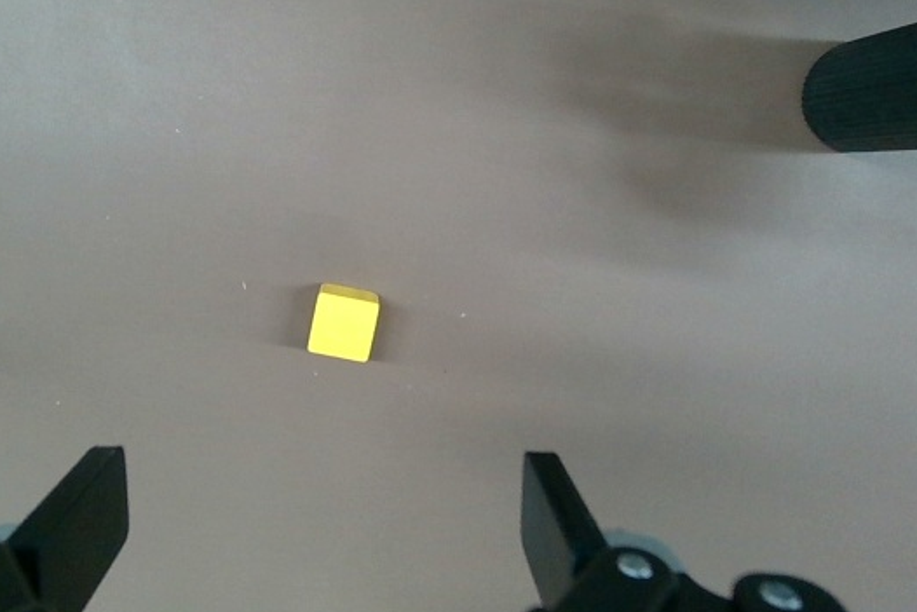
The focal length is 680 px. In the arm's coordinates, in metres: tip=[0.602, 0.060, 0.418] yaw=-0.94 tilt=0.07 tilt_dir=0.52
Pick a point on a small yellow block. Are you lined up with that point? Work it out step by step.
Small yellow block: at (346, 314)
Where the gripper would land: (354, 268)
Offset right in the image ≈ -0.007 m
Offset up in the image ≈ -0.031 m
Image right, in the arm's axes = (cos(yaw), sin(yaw)) = (cos(-0.94), sin(-0.94)) = (0.590, -0.808)
Image up, in the arm's axes = (-sin(yaw), cos(yaw)) = (0.808, 0.590)
Move = offset right * image right + offset up * image up = -0.007 * (0.590, -0.808) + (-0.031) * (0.808, 0.590) = (-0.029, -0.013) m
New position = tip + move = (0.602, 0.060) + (-0.029, -0.013) = (0.573, 0.047) m
Length of the move = sqrt((-0.029)^2 + (-0.013)^2) = 0.032 m
Lined up (within 0.02 m)? 0.032 >= 0.02, so no
